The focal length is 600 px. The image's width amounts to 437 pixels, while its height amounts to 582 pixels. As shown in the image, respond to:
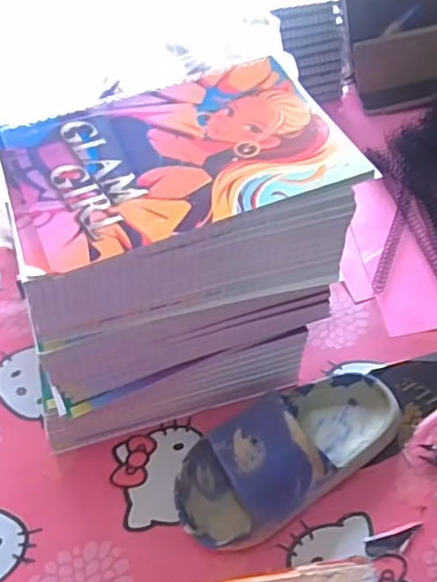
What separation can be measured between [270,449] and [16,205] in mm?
219

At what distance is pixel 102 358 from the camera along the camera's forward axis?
40.4cm

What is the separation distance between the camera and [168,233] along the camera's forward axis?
34.4 cm

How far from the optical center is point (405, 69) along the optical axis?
72.4 cm

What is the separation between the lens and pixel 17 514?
17.06 inches

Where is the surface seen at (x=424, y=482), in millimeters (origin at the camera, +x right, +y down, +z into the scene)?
(150, 140, 413)

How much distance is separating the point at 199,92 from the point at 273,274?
0.450ft

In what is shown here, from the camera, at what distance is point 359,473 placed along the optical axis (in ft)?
1.392

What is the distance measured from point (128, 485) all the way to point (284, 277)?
19.2 centimetres

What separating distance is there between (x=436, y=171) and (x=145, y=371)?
38.5 cm

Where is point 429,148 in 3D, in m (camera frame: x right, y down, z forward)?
(0.226, -0.151, 0.637)

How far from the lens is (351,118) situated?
71.5cm

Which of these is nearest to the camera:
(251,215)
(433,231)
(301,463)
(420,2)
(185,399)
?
(251,215)

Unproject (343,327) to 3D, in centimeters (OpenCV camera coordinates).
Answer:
(11.0, 3.2, 51.7)

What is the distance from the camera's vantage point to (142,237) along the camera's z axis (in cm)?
34.3

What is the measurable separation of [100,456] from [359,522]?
0.199 meters

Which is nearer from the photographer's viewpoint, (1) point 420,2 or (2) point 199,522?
(2) point 199,522

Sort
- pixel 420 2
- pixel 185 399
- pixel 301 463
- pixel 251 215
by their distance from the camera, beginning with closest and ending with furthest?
pixel 251 215
pixel 301 463
pixel 185 399
pixel 420 2

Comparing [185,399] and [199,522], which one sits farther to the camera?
[185,399]

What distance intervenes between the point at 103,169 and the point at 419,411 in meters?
0.290

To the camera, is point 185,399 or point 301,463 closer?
point 301,463

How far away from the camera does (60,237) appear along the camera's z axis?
1.146ft

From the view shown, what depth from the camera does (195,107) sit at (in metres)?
0.422
